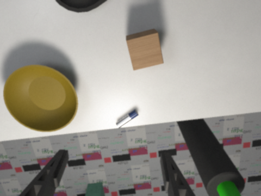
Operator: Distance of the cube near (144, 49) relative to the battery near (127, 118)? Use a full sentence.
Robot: Going straight from the battery near (127, 118) to the cube near (144, 49) covers 6.1 in.
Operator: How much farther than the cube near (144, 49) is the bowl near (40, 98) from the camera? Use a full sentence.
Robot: The depth of the bowl near (40, 98) exceeds that of the cube near (144, 49) by 3.2 in.
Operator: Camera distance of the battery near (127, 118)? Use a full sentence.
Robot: The distance from the camera to the battery near (127, 118) comes out to 17.4 in.
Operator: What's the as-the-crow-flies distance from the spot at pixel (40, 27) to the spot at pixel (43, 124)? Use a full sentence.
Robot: The distance separating the spot at pixel (40, 27) and the spot at pixel (43, 124) is roughly 7.2 in.
